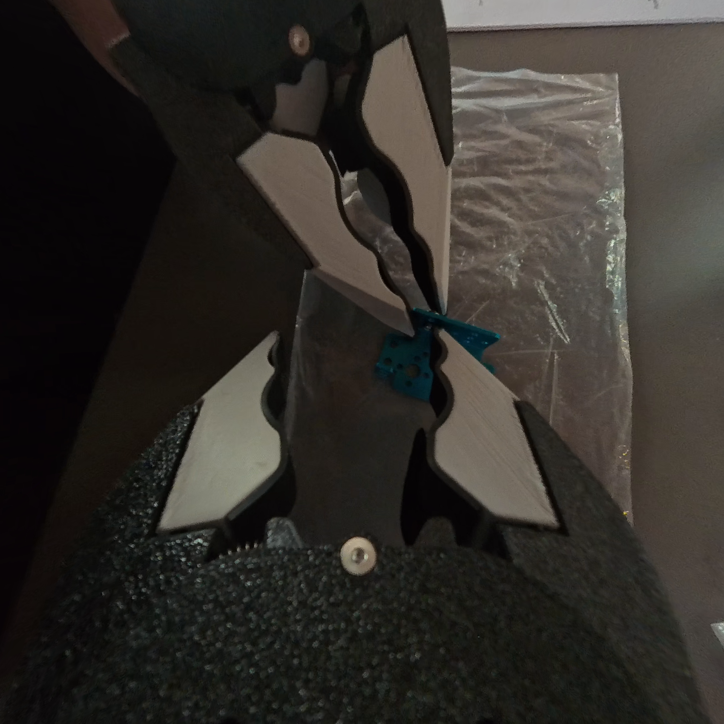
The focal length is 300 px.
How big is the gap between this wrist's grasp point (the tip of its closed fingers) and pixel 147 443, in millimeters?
125

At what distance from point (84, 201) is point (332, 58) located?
0.132m

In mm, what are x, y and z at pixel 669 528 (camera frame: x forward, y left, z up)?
(144, -145, -79)

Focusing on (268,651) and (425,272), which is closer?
(268,651)

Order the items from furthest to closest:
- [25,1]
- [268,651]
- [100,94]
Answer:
[100,94] → [25,1] → [268,651]

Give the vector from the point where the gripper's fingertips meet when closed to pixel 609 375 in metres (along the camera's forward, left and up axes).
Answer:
(0.005, -0.129, -0.022)

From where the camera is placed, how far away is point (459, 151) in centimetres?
18.3

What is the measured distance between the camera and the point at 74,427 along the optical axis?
158mm

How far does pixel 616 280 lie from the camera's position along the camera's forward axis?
16.6 centimetres

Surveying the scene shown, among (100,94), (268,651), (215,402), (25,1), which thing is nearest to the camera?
(268,651)

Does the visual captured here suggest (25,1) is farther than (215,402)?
Yes

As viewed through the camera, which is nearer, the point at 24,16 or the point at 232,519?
the point at 232,519

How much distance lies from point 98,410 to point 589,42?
0.367 m

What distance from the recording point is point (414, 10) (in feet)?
0.298

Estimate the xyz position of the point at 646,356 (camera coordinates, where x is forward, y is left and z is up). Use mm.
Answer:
(158, -148, 3)

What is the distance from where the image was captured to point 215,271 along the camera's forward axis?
0.573 ft

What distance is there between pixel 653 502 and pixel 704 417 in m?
0.051

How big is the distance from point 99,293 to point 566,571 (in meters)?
0.214

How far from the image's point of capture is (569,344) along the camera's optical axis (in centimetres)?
16.1

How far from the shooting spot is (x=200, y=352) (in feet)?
0.546

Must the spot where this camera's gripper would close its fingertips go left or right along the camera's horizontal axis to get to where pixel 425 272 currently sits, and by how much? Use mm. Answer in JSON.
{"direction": "right", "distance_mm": 29}

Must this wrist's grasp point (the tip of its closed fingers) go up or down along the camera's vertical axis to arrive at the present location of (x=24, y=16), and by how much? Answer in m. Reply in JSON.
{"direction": "up", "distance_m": 0.114}

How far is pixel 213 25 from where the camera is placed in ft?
0.250

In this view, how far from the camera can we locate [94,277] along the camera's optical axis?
15.4 centimetres

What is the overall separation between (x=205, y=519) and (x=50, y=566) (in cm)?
16.5

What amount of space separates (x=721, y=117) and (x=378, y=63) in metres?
0.232

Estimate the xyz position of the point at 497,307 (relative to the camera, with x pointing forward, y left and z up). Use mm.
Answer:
(166, -74, 30)
